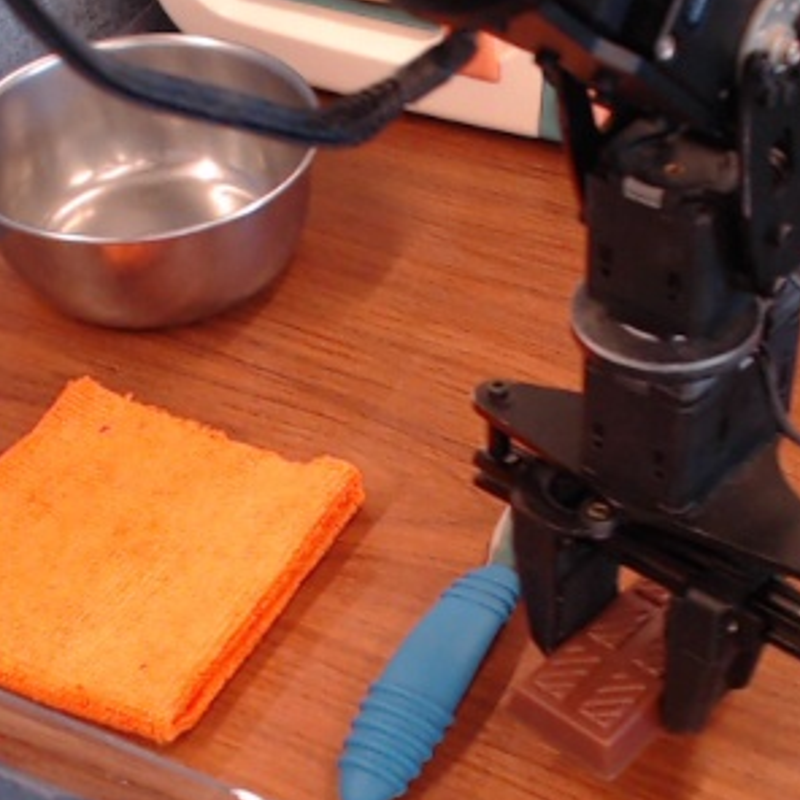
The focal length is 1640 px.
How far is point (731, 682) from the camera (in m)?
0.408
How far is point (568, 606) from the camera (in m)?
0.415
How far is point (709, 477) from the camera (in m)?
0.366
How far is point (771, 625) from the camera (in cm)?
37.0
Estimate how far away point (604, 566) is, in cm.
42.1
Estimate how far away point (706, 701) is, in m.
0.387
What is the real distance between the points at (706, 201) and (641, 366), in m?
0.037
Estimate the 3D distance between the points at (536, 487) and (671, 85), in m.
0.137
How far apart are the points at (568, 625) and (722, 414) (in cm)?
8.7
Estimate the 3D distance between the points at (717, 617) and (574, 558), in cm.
5.5
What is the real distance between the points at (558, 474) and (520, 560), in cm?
2.6
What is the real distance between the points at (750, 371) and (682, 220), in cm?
5.2
